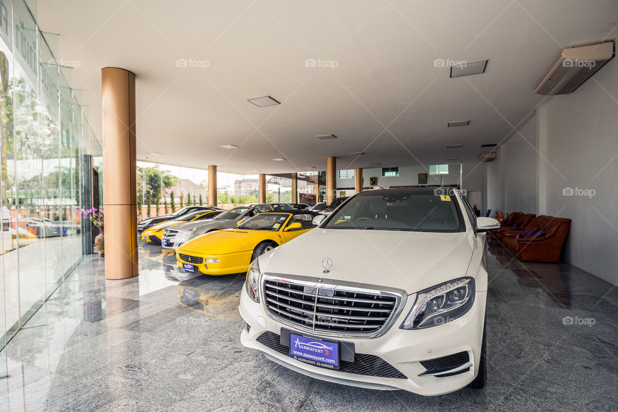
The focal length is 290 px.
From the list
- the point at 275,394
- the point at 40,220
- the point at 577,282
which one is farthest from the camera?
the point at 577,282

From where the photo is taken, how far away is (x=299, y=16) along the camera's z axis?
359 cm

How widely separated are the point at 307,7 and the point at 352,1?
1.72 feet

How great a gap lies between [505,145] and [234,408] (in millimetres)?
13095

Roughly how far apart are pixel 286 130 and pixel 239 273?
5.61 m

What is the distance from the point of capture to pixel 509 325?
2855 millimetres

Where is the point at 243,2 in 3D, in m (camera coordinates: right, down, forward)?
(-0.76, -2.33, 3.34)

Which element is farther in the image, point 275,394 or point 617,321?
point 617,321

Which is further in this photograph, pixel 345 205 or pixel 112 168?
pixel 112 168

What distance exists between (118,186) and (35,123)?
5.26ft

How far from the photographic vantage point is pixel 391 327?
151 cm

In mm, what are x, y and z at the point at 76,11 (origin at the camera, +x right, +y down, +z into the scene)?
(-2787, -2324, 3482)

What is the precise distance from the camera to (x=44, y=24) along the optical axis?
12.2 ft

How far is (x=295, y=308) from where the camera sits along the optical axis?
1732mm

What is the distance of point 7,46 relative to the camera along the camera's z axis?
9.11 ft

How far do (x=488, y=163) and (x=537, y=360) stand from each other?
16.7 meters

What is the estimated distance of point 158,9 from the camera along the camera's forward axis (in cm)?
344

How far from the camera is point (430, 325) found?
1501mm

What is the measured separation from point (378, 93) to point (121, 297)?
581 cm

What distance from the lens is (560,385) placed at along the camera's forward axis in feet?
6.31

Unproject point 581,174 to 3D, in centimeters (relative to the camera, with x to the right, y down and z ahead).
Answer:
(501, -59, 535)

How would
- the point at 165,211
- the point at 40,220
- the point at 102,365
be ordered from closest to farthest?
the point at 102,365 < the point at 40,220 < the point at 165,211

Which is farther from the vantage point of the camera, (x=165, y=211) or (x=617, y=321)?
(x=165, y=211)
